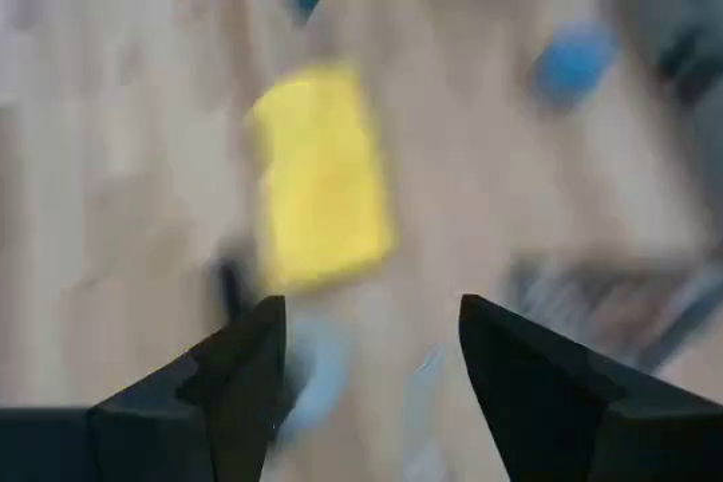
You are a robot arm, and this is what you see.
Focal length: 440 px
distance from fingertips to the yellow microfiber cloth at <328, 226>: 293 millimeters
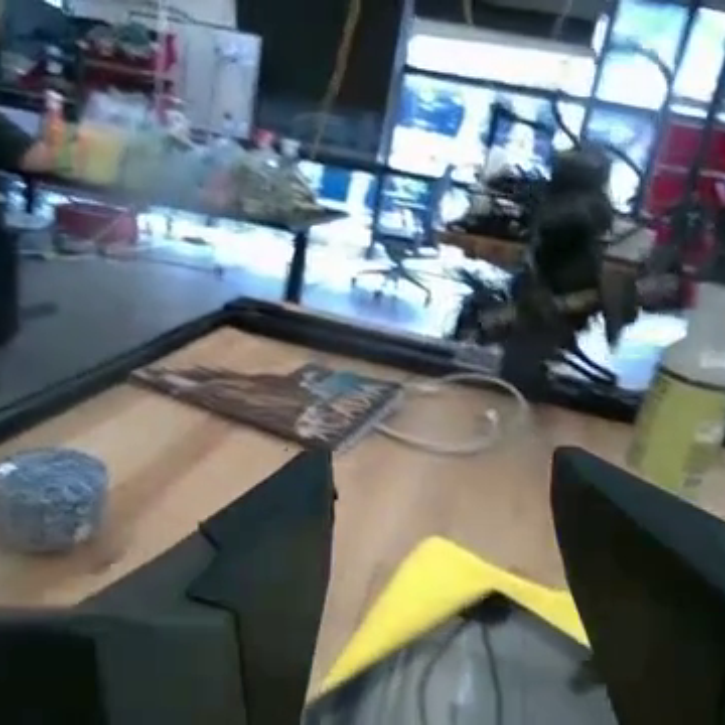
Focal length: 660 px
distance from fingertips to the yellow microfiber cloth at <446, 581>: 281 millimeters
